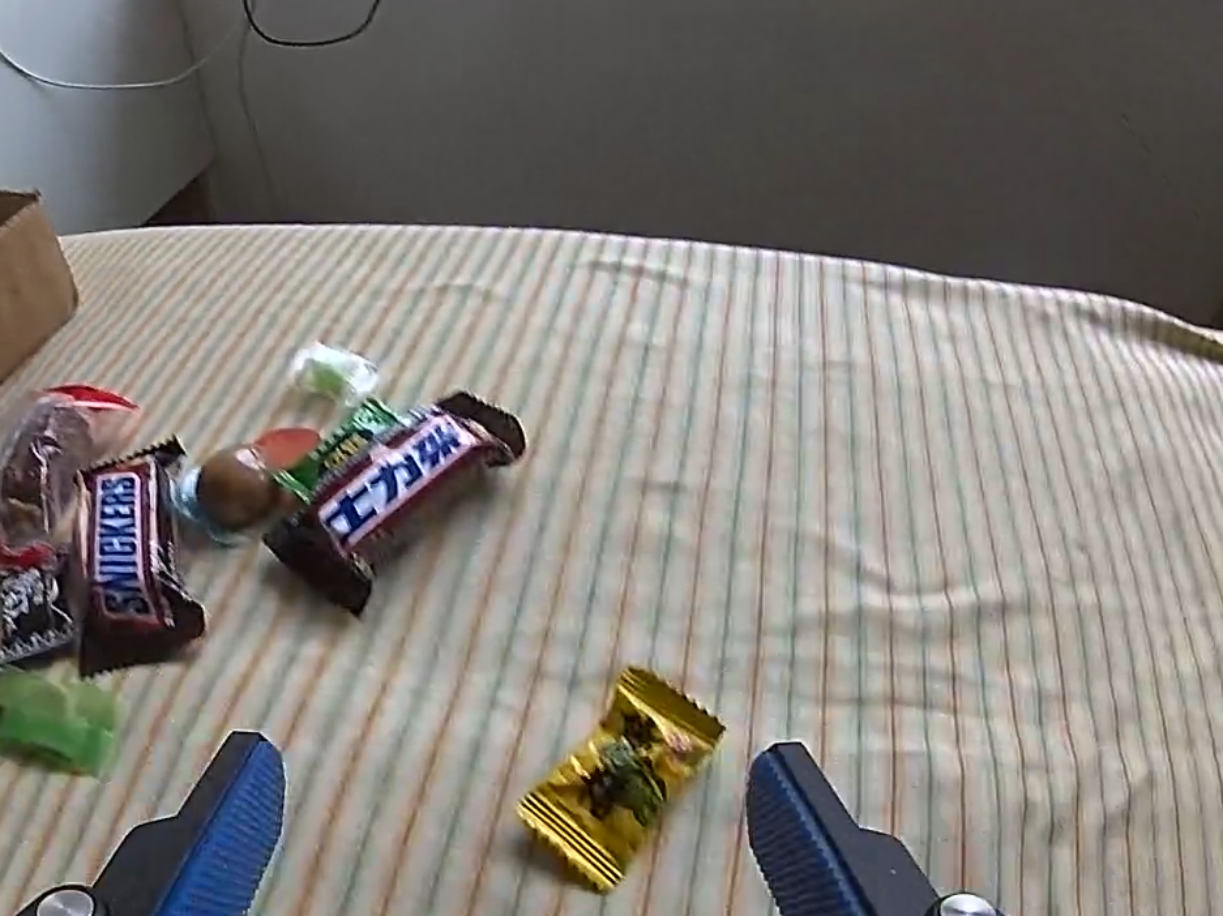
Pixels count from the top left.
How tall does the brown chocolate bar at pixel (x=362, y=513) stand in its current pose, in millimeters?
17 millimeters
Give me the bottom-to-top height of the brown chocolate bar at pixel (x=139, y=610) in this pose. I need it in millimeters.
18 millimeters
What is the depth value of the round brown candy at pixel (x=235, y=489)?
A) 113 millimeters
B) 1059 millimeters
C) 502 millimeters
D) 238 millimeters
D) 238 millimeters
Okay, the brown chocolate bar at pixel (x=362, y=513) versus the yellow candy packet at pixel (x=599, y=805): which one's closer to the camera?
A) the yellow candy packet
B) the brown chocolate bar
A) the yellow candy packet
